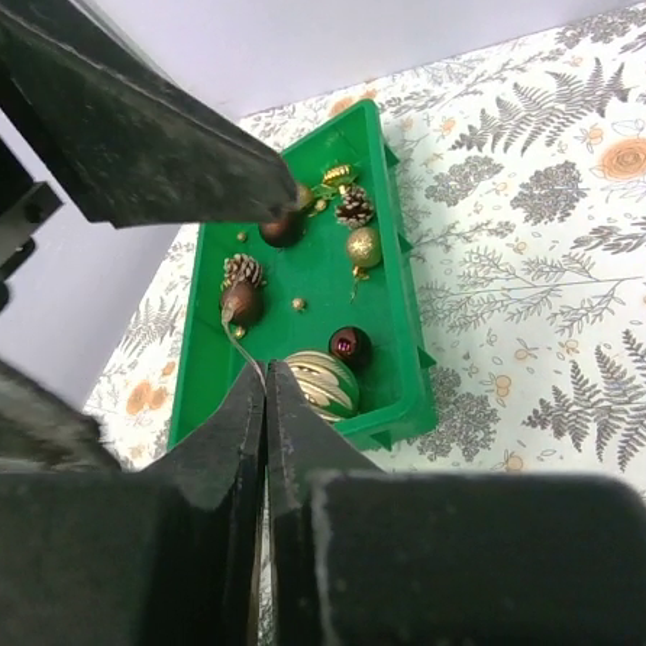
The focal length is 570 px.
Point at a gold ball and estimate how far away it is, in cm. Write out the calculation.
Location: (364, 248)
Endpoints: (363, 228), (363, 270)
Size in pixels = 270 - 228 = 42 px
Real size ≈ 3.9 cm
Distance = focal length · real size / size in pixels = 570 · 3.9 / 42 = 52.9 cm
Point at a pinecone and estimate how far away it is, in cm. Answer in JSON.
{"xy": [354, 207], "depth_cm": 56.3}
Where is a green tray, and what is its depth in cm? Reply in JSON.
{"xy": [403, 328], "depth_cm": 40.9}
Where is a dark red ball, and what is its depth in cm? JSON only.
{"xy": [349, 345], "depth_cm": 47.4}
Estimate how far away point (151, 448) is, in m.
0.635
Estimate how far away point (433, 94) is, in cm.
63.0
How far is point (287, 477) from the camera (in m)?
0.075
